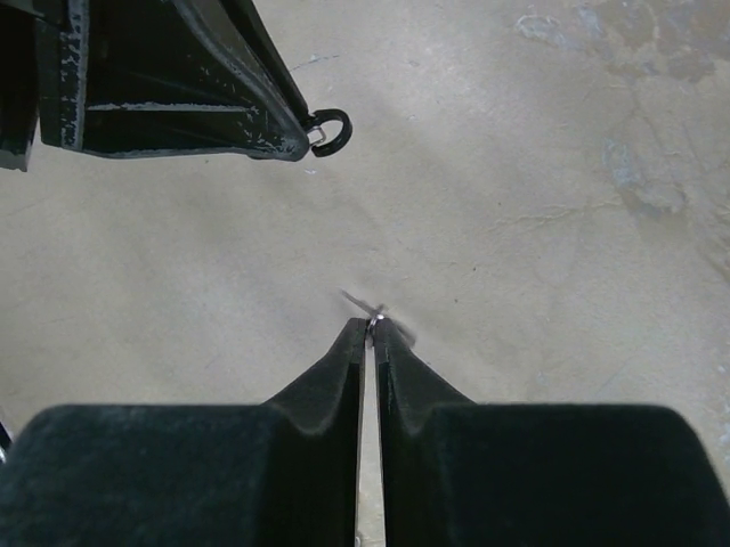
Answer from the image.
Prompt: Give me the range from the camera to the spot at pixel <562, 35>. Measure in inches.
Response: It's roughly 8.6 in from the lens.

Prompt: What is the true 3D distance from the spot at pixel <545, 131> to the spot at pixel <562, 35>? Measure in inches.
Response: 1.9 in or so.

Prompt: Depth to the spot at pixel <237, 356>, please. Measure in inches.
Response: Depth: 9.4 in.

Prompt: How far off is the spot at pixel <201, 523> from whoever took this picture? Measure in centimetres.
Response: 2.9 cm.

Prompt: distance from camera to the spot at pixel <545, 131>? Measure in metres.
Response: It's roughly 0.217 m from the lens.

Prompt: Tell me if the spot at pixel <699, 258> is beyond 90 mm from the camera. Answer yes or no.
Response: Yes

